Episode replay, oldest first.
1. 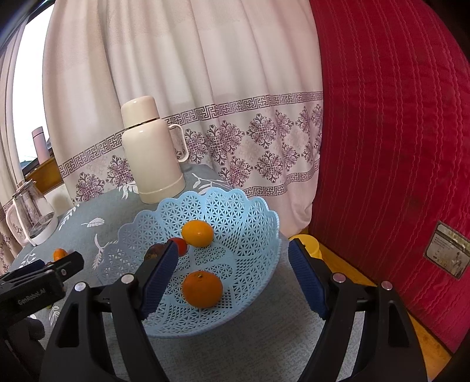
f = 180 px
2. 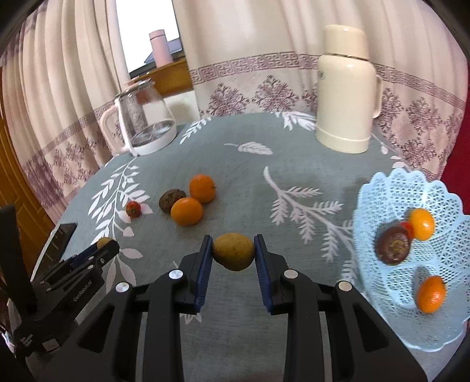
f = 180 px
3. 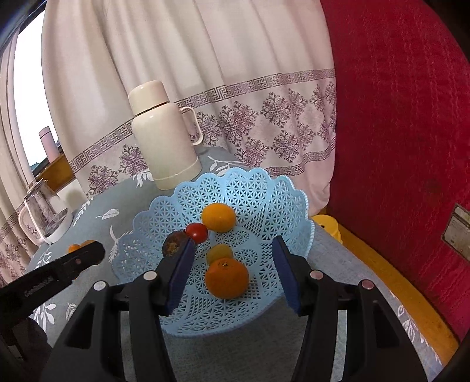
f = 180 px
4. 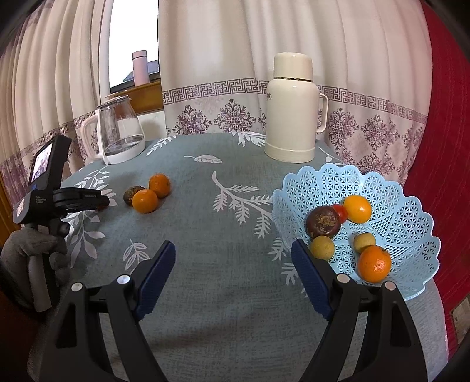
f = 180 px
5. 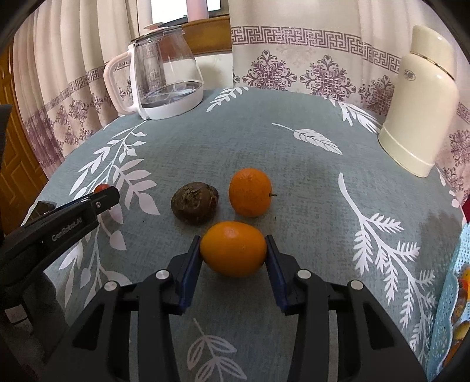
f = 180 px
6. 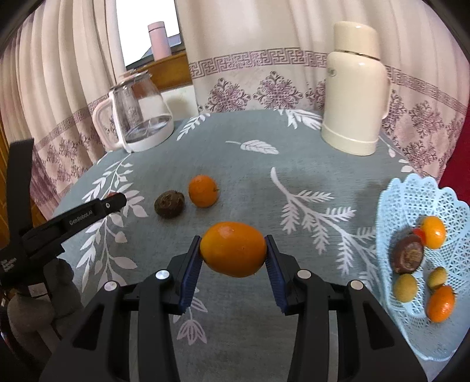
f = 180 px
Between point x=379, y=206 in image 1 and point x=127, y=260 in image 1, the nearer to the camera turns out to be point x=127, y=260 in image 1.
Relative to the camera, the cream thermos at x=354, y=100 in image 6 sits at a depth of 0.219 metres.
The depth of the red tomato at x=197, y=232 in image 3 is 0.214 metres.
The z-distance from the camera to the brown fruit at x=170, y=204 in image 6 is 0.218 metres.
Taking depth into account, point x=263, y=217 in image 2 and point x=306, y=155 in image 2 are 0.157 metres apart.
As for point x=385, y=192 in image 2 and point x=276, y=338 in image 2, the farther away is point x=385, y=192 in image 2.
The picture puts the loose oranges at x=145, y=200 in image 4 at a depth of 0.243 metres.
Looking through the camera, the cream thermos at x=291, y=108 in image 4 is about 0.327 metres away.
